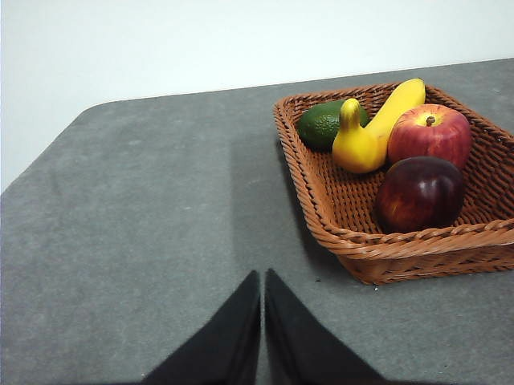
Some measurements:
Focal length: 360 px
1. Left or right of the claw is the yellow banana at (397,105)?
right
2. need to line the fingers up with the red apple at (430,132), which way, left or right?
right
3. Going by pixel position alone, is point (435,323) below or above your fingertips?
below
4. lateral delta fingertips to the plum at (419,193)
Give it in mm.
110 mm right
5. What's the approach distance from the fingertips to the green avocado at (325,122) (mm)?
303 mm
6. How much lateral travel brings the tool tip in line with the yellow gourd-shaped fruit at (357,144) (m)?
0.083 m right
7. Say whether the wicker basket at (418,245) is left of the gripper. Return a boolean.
false
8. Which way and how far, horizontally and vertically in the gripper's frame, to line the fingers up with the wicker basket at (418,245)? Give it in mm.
90 mm right, 32 mm down
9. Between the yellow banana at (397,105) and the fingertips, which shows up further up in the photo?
the yellow banana at (397,105)
